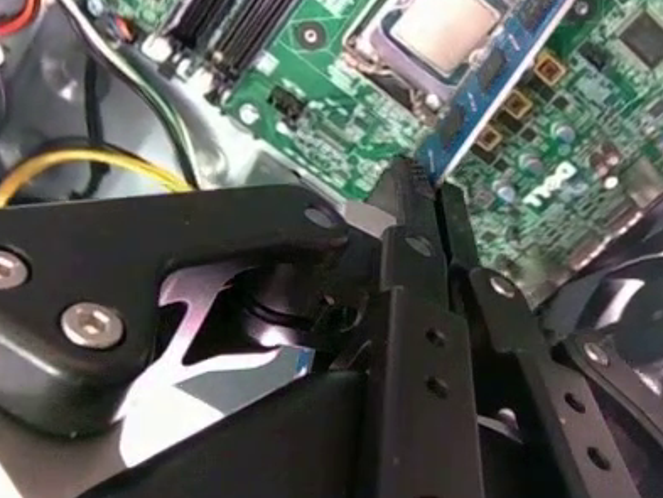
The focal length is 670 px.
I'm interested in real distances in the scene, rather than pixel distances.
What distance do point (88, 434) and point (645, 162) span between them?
26.8 cm

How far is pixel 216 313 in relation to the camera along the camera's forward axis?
0.11m

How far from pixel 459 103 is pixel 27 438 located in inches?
5.47

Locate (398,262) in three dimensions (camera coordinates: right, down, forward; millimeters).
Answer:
(12, 2, 117)

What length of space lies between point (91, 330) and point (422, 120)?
22.2 centimetres

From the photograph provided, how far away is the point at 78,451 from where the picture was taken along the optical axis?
75 millimetres

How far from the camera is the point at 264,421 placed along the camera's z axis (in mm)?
77

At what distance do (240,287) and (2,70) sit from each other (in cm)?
23.2

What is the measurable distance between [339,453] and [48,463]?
3.1 centimetres

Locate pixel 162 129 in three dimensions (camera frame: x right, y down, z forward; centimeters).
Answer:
(-7.6, -5.4, 30.7)

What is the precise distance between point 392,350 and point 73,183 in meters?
0.28

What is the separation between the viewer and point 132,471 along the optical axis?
0.07 m

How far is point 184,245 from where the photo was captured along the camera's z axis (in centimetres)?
9.5

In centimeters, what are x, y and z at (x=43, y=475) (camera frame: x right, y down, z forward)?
(-3.0, 2.3, 7.0)

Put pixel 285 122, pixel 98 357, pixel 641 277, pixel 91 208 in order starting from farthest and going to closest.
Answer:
pixel 285 122 → pixel 641 277 → pixel 91 208 → pixel 98 357

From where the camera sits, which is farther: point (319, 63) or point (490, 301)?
point (319, 63)

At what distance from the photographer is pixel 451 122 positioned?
0.18 metres

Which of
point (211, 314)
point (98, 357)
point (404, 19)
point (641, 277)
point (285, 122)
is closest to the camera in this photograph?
point (98, 357)

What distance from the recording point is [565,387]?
98mm

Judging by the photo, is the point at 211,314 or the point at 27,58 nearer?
the point at 211,314

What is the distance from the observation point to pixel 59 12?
28.2cm

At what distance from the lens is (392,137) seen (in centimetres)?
28.8

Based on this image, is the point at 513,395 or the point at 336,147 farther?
the point at 336,147
